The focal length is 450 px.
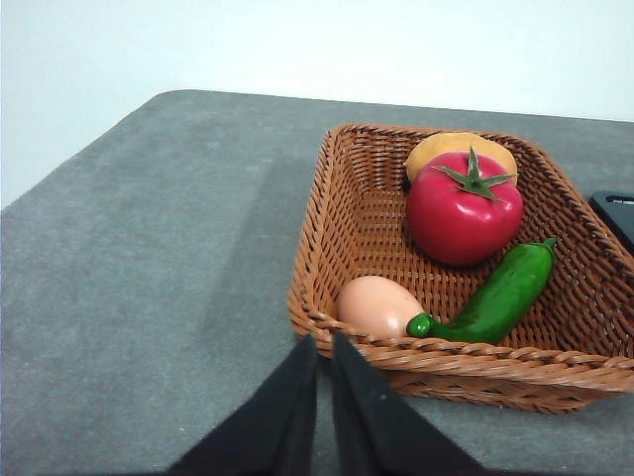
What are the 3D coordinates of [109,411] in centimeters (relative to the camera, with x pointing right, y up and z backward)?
(-11.1, -8.9, -23.4)

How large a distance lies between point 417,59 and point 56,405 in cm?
63.5

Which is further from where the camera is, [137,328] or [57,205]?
[57,205]

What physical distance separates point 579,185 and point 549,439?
352 millimetres

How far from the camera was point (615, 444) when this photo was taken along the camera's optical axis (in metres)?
0.233

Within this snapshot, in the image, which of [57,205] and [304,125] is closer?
[57,205]

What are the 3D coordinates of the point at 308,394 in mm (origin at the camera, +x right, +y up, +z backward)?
(-3, -34, -100)

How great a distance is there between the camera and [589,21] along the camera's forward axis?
637 millimetres

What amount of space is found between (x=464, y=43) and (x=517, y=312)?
52.4 cm

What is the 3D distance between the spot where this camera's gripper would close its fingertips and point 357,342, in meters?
0.085

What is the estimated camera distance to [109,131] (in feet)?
1.825

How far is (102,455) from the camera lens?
0.214 metres

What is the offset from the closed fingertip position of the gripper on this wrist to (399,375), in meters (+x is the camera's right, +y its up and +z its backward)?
(0.036, -0.038, -0.101)

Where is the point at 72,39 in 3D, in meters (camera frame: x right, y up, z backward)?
(-0.372, 0.295, -0.668)

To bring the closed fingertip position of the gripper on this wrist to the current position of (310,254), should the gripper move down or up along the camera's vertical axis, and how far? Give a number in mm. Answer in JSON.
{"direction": "up", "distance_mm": 21}

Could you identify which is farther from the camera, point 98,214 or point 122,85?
point 122,85

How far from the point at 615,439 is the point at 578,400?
0.033 meters

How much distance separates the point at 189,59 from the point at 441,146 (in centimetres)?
48.1

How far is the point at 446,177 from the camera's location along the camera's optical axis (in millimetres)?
311

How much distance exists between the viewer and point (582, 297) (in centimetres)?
27.6

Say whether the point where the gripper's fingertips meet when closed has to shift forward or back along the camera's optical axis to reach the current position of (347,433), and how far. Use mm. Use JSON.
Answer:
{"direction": "back", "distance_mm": 27}

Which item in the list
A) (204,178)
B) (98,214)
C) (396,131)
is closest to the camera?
(98,214)

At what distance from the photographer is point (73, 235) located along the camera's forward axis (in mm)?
364

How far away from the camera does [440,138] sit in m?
0.390

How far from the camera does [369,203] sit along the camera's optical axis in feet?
1.365

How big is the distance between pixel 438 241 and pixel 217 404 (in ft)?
0.581

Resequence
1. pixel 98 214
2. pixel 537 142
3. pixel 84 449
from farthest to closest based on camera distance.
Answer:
pixel 537 142, pixel 98 214, pixel 84 449
